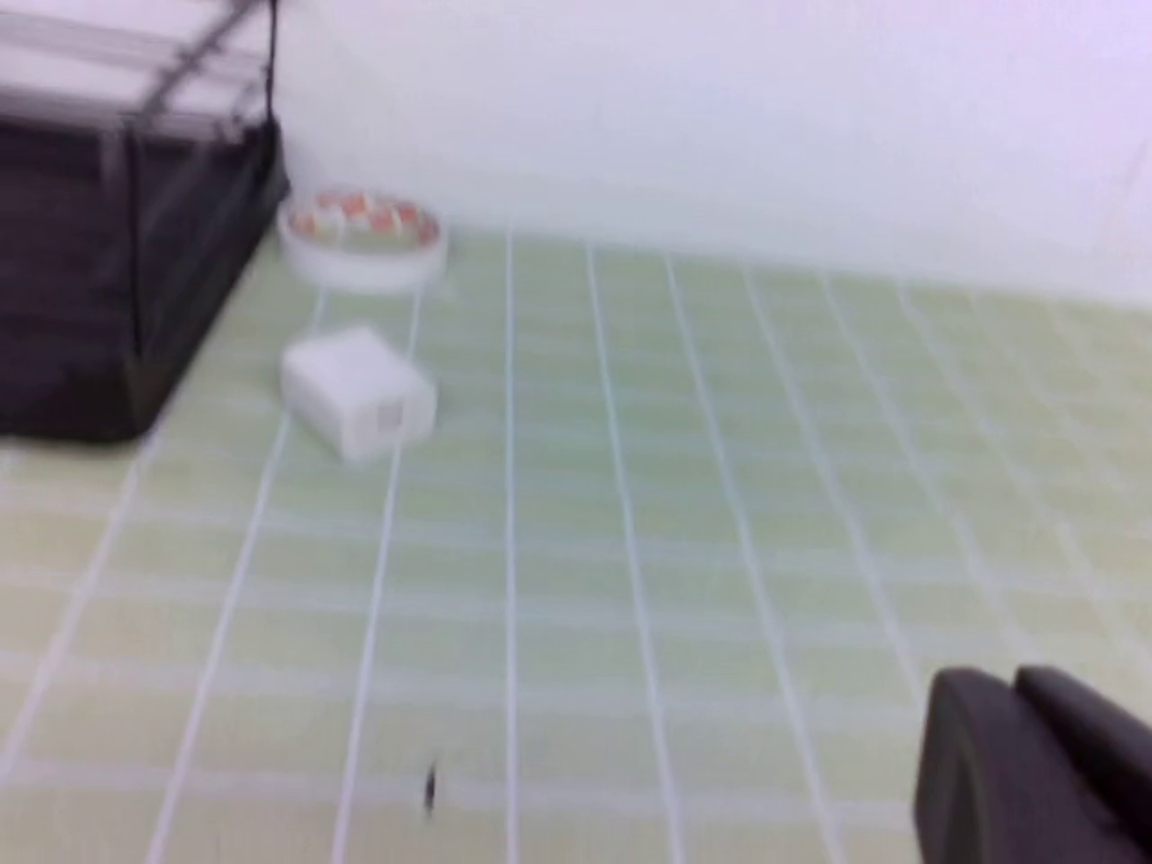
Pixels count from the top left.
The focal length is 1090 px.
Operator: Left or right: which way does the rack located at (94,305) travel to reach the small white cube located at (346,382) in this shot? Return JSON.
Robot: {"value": "right"}
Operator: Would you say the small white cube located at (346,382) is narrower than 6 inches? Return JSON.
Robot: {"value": true}
